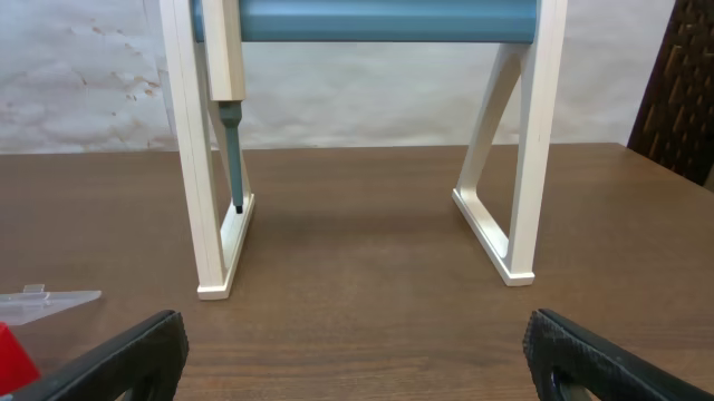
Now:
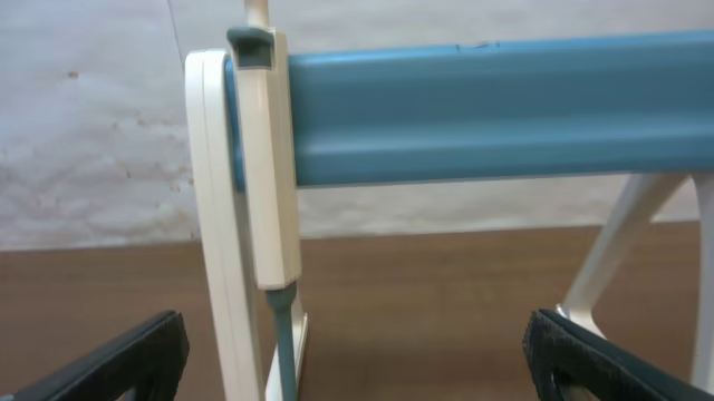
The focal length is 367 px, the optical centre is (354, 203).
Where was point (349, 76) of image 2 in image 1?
out of view
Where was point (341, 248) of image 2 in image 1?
[287, 156]
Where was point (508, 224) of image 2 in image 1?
[429, 141]
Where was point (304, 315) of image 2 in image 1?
[251, 194]
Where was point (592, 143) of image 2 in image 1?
[447, 15]
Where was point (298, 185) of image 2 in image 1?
[243, 40]
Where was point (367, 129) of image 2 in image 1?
out of view
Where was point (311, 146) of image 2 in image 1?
[254, 8]
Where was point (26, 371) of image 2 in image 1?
[2, 234]
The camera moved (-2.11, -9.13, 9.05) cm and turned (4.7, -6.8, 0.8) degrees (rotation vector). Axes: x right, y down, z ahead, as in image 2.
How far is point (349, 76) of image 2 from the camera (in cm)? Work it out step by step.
Same point in image 1: out of view, so can't triangulate
Depth by eye ≈ 18.7 cm
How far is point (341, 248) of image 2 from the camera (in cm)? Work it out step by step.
Same point in image 1: (287, 156)
Lens distortion: small
With the camera's turn undone = (287, 156) rotated by (-4.7, 6.8, -0.8) degrees = (331, 187)
Disparity in y = 187 - 248 = -61 px
Pixels from centre = 187 - 203 = -16 px
Depth = (focal length · move down - pixels from centre · move ahead) / disparity = (367 · (-9.13) - (-16) · 9.05) / (-61) = (-3350.71 - (-144.8)) / (-61) = -3205.91 / (-61) = 52.6 cm
